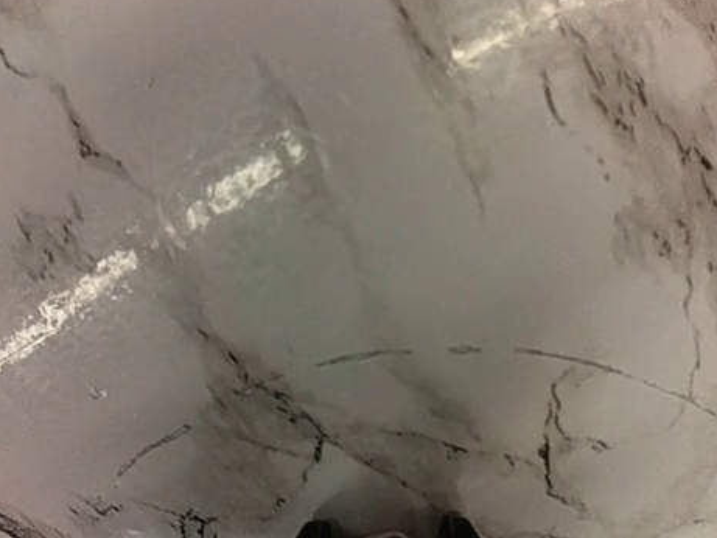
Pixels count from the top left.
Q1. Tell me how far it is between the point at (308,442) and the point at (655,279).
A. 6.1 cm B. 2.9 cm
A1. A.

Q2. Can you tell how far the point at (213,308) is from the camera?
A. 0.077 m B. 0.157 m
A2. A.

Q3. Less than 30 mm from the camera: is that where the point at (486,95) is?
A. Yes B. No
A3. B.

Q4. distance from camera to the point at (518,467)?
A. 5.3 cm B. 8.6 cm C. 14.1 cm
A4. B.

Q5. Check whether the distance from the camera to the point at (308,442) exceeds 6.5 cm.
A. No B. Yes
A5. B.

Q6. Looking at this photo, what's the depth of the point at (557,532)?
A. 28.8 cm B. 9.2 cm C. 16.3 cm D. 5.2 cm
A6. B.

